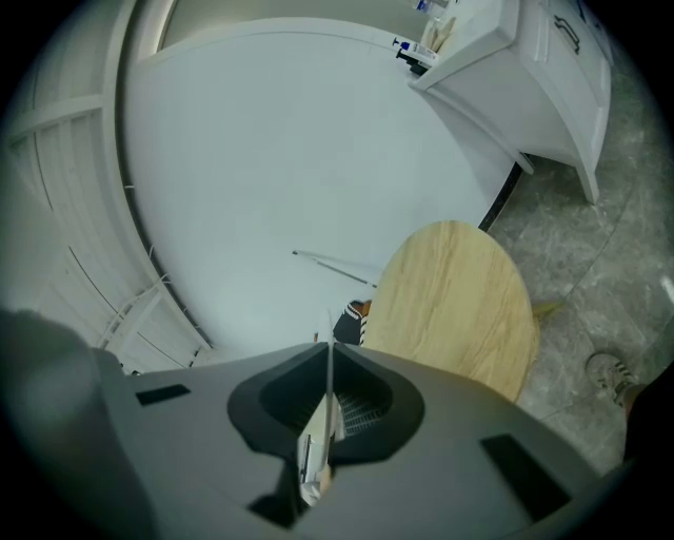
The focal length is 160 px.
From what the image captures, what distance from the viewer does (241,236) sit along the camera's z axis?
37.51 inches

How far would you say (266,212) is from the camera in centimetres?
83.8

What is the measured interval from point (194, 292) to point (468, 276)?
2249 mm

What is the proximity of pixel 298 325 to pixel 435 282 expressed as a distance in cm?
155.2

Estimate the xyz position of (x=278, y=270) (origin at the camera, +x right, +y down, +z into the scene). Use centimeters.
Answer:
(-41.1, 2.8, 111.7)

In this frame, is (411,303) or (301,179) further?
(301,179)

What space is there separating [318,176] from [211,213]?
746 mm

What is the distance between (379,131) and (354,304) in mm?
1139

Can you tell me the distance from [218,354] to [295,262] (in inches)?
120.78

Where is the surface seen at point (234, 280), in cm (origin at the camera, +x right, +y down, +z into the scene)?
(-86.8, 11.5, 123.4)

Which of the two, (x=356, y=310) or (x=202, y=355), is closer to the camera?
(x=356, y=310)

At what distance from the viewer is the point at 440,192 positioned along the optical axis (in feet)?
2.261

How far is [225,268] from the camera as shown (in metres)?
1.154

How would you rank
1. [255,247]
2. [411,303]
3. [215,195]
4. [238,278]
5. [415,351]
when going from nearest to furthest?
[415,351] < [411,303] < [215,195] < [255,247] < [238,278]

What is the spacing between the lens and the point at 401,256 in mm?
521

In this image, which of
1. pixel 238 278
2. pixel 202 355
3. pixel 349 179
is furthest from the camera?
pixel 202 355

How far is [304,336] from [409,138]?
199.8 cm

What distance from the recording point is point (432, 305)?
1.027 ft

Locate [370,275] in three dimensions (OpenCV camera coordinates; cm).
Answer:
(24.2, 6.3, 108.5)

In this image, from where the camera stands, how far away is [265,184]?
735 mm

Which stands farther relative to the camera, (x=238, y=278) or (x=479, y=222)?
(x=238, y=278)

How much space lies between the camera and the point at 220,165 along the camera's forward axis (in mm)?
663

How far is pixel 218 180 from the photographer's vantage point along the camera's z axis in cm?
72.0
